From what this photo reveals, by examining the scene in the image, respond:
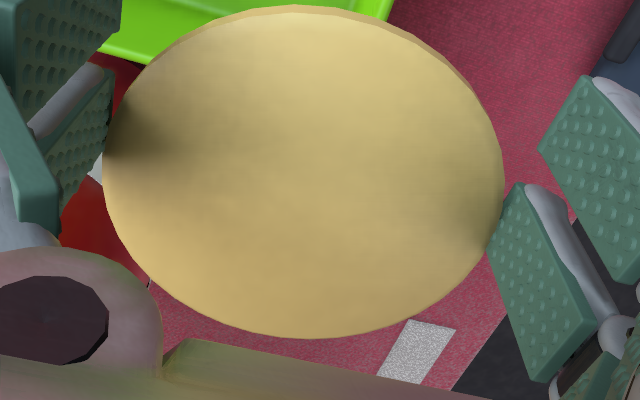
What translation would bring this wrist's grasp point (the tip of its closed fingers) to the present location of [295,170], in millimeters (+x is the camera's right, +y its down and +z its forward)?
(-9, 10, 7)

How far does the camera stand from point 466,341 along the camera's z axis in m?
0.69

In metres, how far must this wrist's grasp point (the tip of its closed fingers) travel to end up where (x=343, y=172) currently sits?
0.01

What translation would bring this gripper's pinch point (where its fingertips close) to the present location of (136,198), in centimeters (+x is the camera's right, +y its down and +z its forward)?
(-4.8, 1.7, 1.3)

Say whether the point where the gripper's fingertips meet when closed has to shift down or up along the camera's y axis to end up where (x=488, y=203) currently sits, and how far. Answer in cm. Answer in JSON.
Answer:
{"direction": "down", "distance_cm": 1.8}

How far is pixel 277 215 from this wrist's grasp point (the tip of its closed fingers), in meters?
0.03

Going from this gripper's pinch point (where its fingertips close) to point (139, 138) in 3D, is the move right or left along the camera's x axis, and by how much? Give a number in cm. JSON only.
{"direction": "left", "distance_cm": 4.4}

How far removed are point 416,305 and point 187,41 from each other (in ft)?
0.31

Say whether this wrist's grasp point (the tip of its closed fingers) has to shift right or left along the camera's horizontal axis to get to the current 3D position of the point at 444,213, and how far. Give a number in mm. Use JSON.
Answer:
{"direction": "right", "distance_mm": 28}

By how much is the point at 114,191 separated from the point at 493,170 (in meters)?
0.09

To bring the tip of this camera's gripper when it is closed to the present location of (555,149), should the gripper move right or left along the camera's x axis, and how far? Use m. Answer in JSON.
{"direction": "right", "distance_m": 0.050}

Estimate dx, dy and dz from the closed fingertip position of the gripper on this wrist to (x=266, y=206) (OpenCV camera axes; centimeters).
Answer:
(-1.6, 1.9, 1.4)

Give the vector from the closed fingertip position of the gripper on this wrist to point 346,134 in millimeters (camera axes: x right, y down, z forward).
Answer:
(3, 2, 1)

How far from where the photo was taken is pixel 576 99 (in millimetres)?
126

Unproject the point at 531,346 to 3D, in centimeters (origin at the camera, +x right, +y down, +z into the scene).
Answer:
(4.5, 3.1, 12.1)

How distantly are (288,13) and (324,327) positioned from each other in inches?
3.63

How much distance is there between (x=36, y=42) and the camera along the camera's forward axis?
0.08 meters

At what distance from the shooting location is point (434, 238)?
0.15 meters

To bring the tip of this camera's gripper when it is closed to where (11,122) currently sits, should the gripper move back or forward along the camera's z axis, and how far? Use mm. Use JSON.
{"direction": "back", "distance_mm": 72}

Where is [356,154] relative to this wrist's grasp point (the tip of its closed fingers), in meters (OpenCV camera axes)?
(0.006, 0.007, 0.004)
